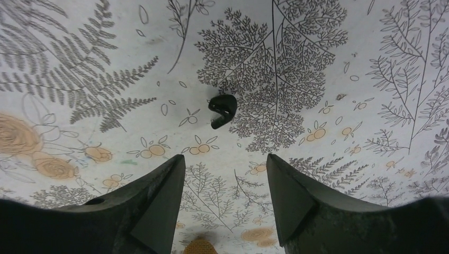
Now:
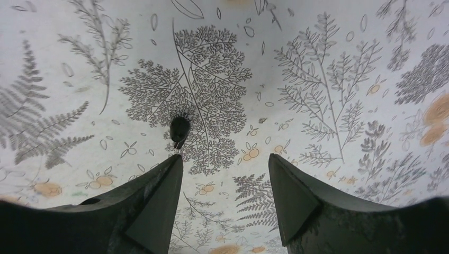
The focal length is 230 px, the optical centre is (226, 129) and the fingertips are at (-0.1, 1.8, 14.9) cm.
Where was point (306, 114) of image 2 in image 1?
[390, 93]
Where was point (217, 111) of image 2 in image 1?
[295, 81]
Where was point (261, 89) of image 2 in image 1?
[351, 59]
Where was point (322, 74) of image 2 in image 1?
[427, 45]
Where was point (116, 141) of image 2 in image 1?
[178, 106]
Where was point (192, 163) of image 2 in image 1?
[253, 139]
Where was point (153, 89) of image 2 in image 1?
[233, 47]
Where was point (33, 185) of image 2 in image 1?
[84, 148]
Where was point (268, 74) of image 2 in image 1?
[366, 40]
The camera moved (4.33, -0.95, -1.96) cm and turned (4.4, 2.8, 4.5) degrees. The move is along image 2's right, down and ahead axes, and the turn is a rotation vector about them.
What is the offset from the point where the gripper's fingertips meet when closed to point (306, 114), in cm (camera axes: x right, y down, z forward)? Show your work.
Match in image 1: (390, 93)
Lens distortion: small
Without the rotation = (390, 93) rotated by (-4.4, -2.8, -4.5) degrees = (370, 100)
Parallax in x = 370 - 306 = 64 px
Pixels from centre = 370 - 226 = 144 px
Depth = (focal length × move right - pixels from centre × move ahead) / parallax = (230 × 4.33 - 144 × (-1.96)) / 64 = (995.9 - (-282.24)) / 64 = 1278.14 / 64 = 20.0 cm
Right of the camera = (x - centre x) × depth / focal length = (306 - 226) × 20.0 / 230 = 7.0 cm
Down from the camera = (y - centre y) × depth / focal length = (114 - 129) × 20.0 / 230 = -1.3 cm
Offset = (right, down, depth) - fingertips = (7.0, -1.3, 20.0) - (-0.1, 1.8, 14.9) = (7.1, -3.1, 5.1) cm
Between the fingers? no
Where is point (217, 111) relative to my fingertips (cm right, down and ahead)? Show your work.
Match in image 1: (295, 81)
Lens distortion: small
Without the rotation = (295, 81) rotated by (-4.4, -2.8, -4.5) degrees = (279, 95)
Parallax in x = 279 - 217 = 62 px
Pixels from centre = 279 - 226 = 53 px
Depth = (focal length × move right - pixels from centre × move ahead) / parallax = (230 × 4.33 - 53 × (-1.96)) / 62 = (995.9 - (-103.88)) / 62 = 1099.78 / 62 = 17.7 cm
Right of the camera = (x - centre x) × depth / focal length = (217 - 226) × 17.7 / 230 = -0.7 cm
Down from the camera = (y - centre y) × depth / focal length = (111 - 129) × 17.7 / 230 = -1.4 cm
Offset = (right, down, depth) - fingertips = (-0.7, -1.4, 17.7) - (-0.1, 1.8, 14.9) = (-0.6, -3.2, 2.8) cm
Between the fingers? no
